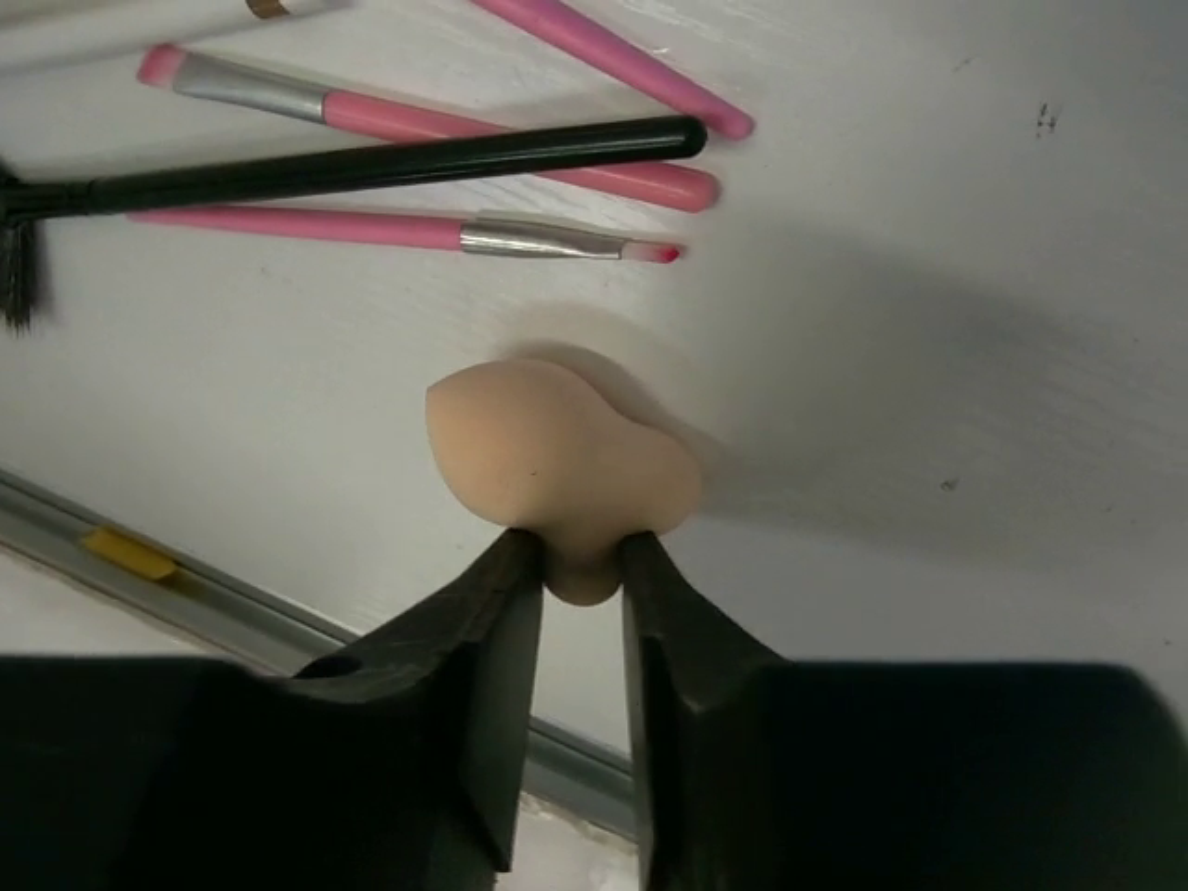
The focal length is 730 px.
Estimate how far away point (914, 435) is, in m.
0.126
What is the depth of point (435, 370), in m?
0.153
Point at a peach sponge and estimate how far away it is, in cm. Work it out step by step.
Location: (557, 461)
Opposite edges: (475, 365), (645, 531)
Span in pixels = √((645 − 475)² + (531 − 365)²) = 238 px
True span ≈ 4.3 cm
Distance from the camera = focal length × true span ÷ span in pixels = 730 × 4.3 ÷ 238 = 13.2 cm
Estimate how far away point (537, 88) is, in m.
0.112
